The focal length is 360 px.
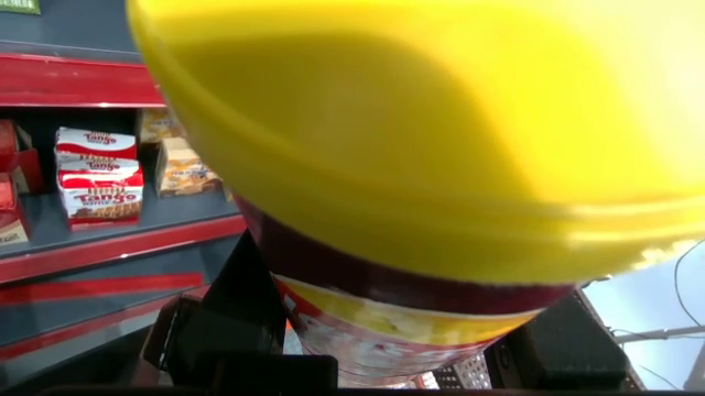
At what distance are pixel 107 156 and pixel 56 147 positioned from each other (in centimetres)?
5.6

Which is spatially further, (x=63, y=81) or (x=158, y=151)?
(x=158, y=151)

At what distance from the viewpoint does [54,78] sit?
0.270 m

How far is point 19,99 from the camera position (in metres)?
0.266

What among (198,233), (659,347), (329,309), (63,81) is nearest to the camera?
(329,309)

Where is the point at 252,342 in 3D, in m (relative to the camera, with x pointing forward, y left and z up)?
(0.073, 0.019, -0.029)

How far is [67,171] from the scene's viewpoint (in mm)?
472

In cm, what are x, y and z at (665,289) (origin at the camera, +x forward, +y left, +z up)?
(185.3, -164.0, -47.7)

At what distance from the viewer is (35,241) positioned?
0.526 meters

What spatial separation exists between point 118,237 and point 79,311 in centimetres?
36.5

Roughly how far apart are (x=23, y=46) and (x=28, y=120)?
12.98 inches

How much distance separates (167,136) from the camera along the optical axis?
0.617 meters

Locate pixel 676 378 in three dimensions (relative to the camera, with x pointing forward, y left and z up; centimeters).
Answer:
(179.3, -163.4, -90.3)

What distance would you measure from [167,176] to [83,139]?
0.126 metres

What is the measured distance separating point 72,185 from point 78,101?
243 mm

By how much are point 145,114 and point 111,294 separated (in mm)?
509

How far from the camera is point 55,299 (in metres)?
0.795

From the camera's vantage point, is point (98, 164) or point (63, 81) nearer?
point (63, 81)

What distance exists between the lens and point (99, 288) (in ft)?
2.765

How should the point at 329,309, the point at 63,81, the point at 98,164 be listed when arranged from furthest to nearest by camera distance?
1. the point at 98,164
2. the point at 63,81
3. the point at 329,309

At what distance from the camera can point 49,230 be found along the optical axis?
539 millimetres

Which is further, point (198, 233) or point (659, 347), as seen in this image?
point (659, 347)

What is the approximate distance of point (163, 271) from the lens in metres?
0.921
